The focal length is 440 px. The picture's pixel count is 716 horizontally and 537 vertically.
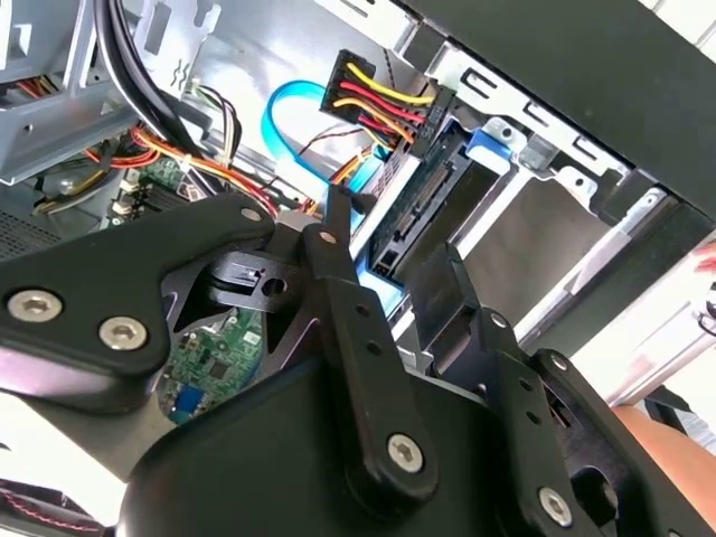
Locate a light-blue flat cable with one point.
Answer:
(269,129)

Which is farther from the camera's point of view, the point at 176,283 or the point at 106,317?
the point at 176,283

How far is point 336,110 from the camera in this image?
169 millimetres

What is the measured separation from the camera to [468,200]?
18.2cm

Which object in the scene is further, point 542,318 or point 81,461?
point 542,318

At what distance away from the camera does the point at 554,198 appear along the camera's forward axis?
0.819 feet

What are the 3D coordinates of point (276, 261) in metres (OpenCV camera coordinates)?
(-0.020, -0.001, 0.109)

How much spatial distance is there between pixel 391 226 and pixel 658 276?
0.351 ft

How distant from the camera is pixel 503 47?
133mm

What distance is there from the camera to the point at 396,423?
68 mm

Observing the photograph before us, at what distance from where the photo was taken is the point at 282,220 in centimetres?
12.8

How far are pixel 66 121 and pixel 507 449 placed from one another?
24.6 cm

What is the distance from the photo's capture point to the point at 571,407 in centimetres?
10.9

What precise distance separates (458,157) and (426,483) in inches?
5.35

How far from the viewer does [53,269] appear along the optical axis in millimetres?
71

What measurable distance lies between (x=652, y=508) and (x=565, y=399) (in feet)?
0.10

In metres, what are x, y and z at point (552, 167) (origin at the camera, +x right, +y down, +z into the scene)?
(0.075, -0.038, 0.168)

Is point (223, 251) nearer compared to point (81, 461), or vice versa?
point (81, 461)
